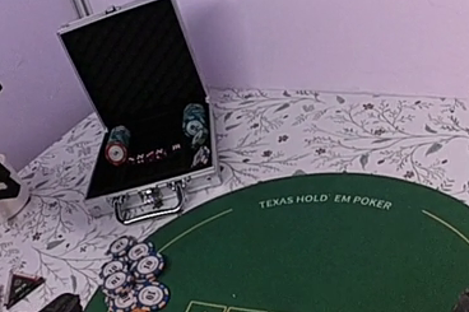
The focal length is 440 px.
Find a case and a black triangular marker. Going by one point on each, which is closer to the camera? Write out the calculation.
Case: pixel (130, 55), depth ~ 69.7 cm
Black triangular marker: pixel (23, 284), depth ~ 48.2 cm
Depths: 48.2 < 69.7
Closer: black triangular marker
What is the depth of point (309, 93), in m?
0.763
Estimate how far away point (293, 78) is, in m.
0.774
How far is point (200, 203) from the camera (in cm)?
57.2
